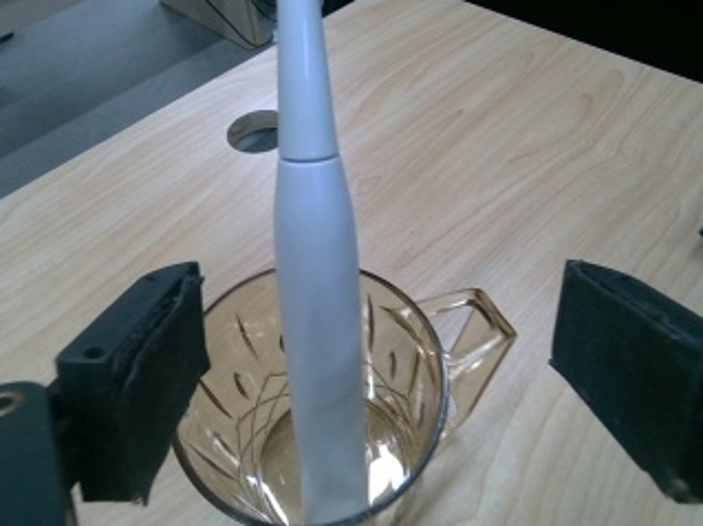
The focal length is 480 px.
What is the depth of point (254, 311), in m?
0.16
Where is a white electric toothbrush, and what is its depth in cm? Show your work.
Position in the image: (314, 212)
Endpoints: (276, 262), (357, 258)
Apparent size = √((357 − 276)² + (262 − 258)²) = 81 px
Actual size ≈ 2.2 cm
Depth = focal length × actual size / apparent size = 480 × 2.2 / 81 = 13.0 cm
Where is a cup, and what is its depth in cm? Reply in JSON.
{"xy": [426, 377], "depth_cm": 14.9}
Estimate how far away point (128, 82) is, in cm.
148.6
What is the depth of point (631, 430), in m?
0.08
